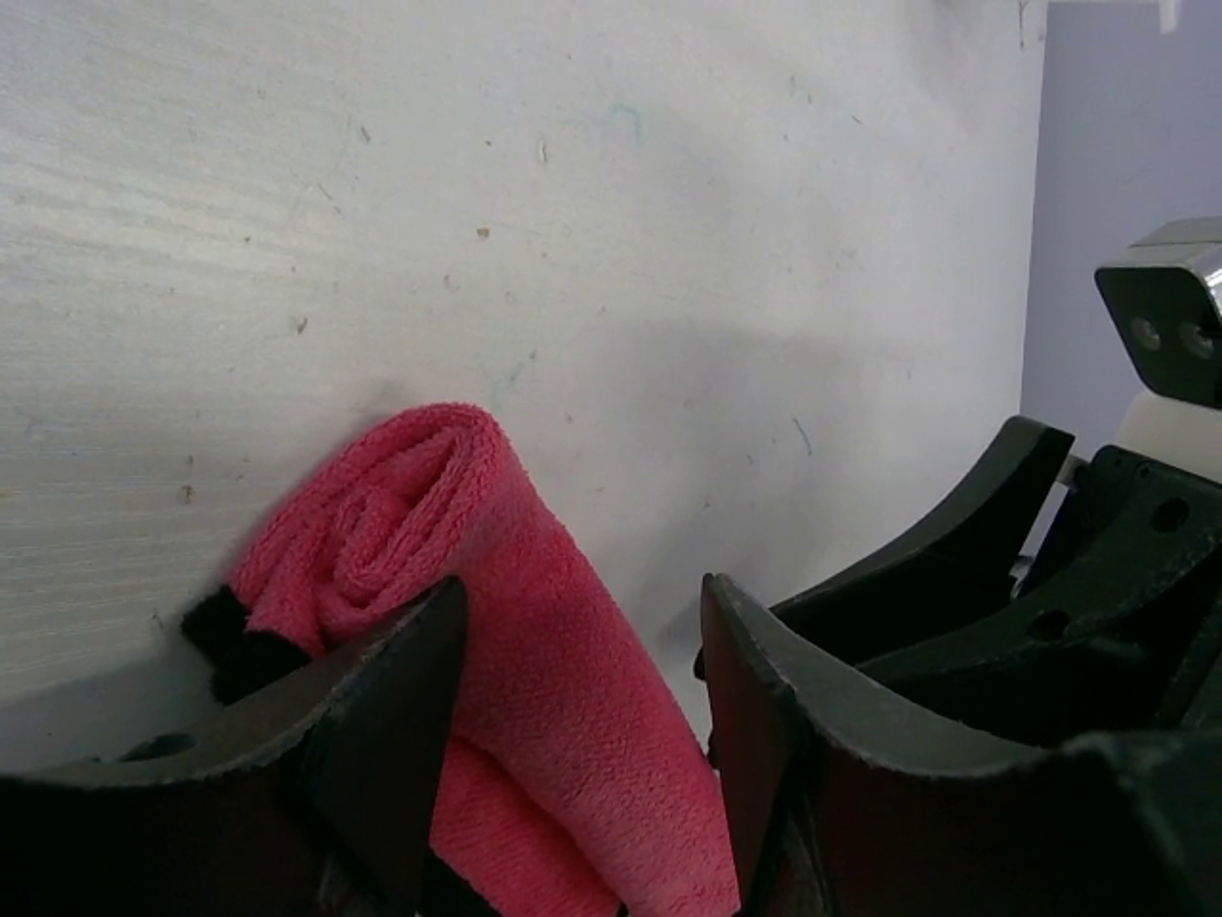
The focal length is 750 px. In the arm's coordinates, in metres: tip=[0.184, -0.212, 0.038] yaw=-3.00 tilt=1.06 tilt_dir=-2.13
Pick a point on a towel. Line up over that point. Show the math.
Towel: at (579, 793)
Where the gripper would land: (554, 580)
Error right in the picture ≈ 0.002 m
Error up in the picture ≈ -0.046 m
Picture right, in the arm's axes = (cos(yaw), sin(yaw)) = (cos(-3.00), sin(-3.00)) = (-0.990, -0.141)
Picture up, in the arm's axes = (-sin(yaw), cos(yaw)) = (0.141, -0.990)
Move = error right × picture right + error up × picture up = 0.002 × (-0.990, -0.141) + (-0.046) × (0.141, -0.990) = (-0.008, 0.045) m
Target = tip + move = (0.184, -0.212) + (-0.008, 0.045) = (0.176, -0.167) m
Length of the move = √((-0.008)² + 0.045²) = 0.046 m
Already lined up (within 0.02 m)? 0.046 ≥ 0.02, so no
